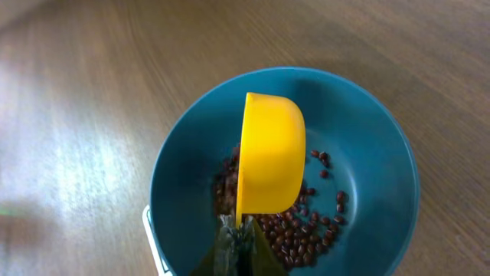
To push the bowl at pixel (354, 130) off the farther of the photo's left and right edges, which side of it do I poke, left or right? right
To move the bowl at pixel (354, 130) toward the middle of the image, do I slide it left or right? left
